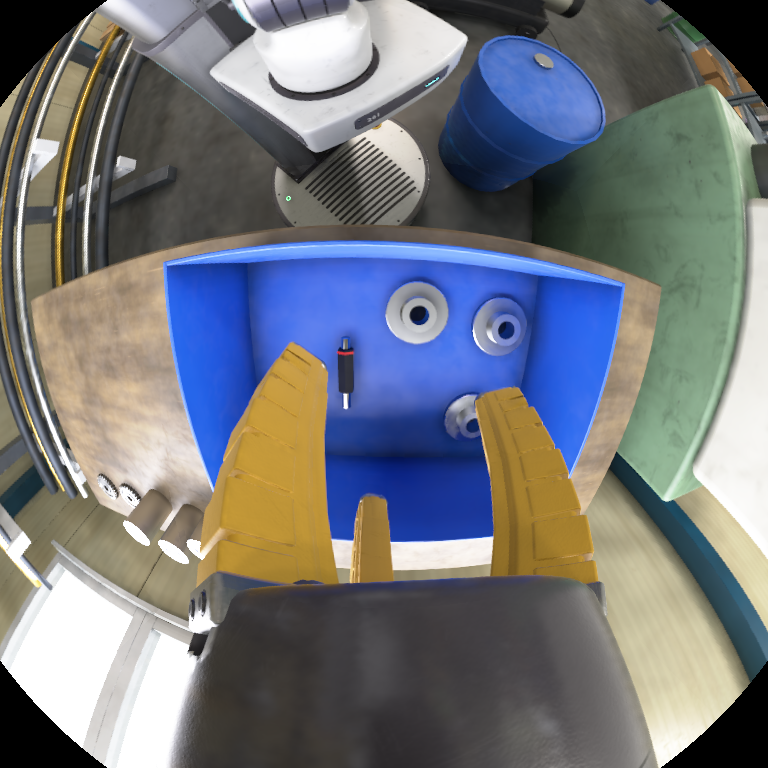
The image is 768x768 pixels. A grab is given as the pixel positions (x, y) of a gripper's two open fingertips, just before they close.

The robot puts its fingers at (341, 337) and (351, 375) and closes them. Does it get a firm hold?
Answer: No

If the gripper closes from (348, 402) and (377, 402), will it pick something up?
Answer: No

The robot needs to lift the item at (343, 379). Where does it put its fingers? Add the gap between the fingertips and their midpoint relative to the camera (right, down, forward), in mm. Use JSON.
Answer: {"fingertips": [[331, 370], [362, 371]], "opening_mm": 41, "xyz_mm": [-50, -17, 381]}

